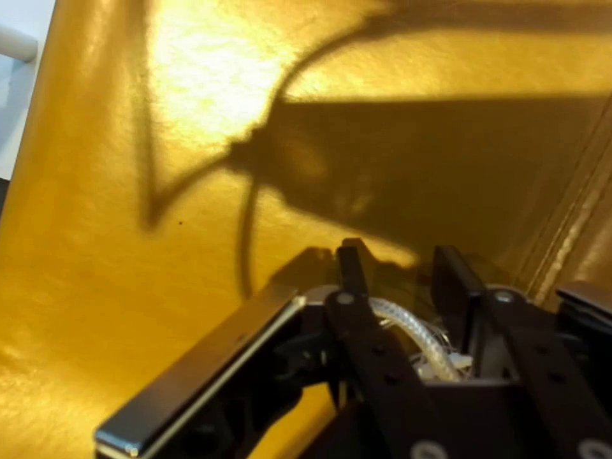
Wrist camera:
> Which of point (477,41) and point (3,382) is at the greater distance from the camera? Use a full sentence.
Of point (477,41) and point (3,382), the camera is farther from point (3,382).
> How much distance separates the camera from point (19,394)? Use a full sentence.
The estimated depth of point (19,394) from the camera is 20 cm.
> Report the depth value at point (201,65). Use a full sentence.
The depth of point (201,65) is 19 cm.
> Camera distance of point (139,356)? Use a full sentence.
The depth of point (139,356) is 20 cm.
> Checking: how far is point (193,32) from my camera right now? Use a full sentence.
Point (193,32) lies at roughly 18 cm from the camera.
